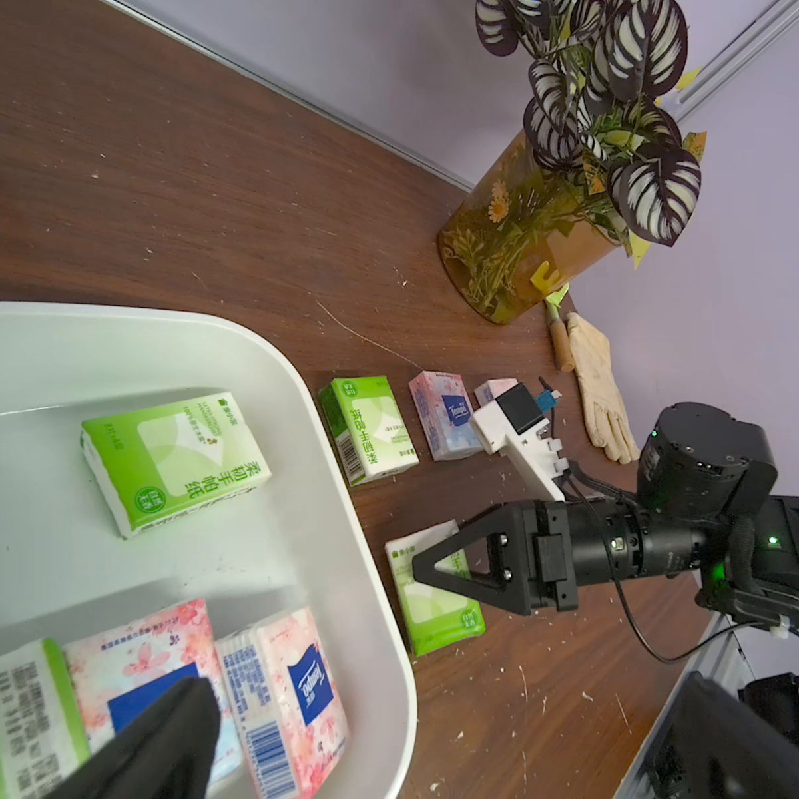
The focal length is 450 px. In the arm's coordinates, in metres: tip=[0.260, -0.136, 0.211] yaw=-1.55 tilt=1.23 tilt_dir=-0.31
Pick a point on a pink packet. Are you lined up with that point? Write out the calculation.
Pink packet: pixel (143, 657)
Going straight down, the gripper lands at: (186, 741)
Gap right in the image ≈ -0.033 m
Gap up in the image ≈ 0.025 m
Image right, in the arm's axes = (cos(yaw), sin(yaw)) = (cos(-1.55), sin(-1.55)) = (0.021, -1.000)
Image up, in the arm's axes = (-sin(yaw), cos(yaw)) = (1.000, 0.021)
Move = gap right × image right + gap up × image up = -0.033 × (0.021, -1.000) + 0.025 × (1.000, 0.021) = (0.024, 0.034) m
Target = tip + move = (0.260, -0.136) + (0.024, 0.034) = (0.284, -0.102) m
Distance to move = √(0.024² + 0.034²) = 0.042 m
Lined up (within 0.02 m)? 0.042 ≥ 0.02, so no
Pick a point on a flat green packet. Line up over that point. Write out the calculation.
Flat green packet: pixel (174, 464)
Going straight down, the gripper lands at: (186, 741)
Gap right in the image ≈ -0.050 m
Gap up in the image ≈ 0.105 m
Image right, in the arm's axes = (cos(yaw), sin(yaw)) = (cos(-1.55), sin(-1.55)) = (0.021, -1.000)
Image up, in the arm's axes = (-sin(yaw), cos(yaw)) = (1.000, 0.021)
Move = gap right × image right + gap up × image up = -0.050 × (0.021, -1.000) + 0.105 × (1.000, 0.021) = (0.104, 0.052) m
Target = tip + move = (0.260, -0.136) + (0.104, 0.052) = (0.364, -0.084) m
Distance to move = √(0.104² + 0.052²) = 0.116 m
Lined up before the move (within 0.02 m)? 0.116 ≥ 0.02, so no
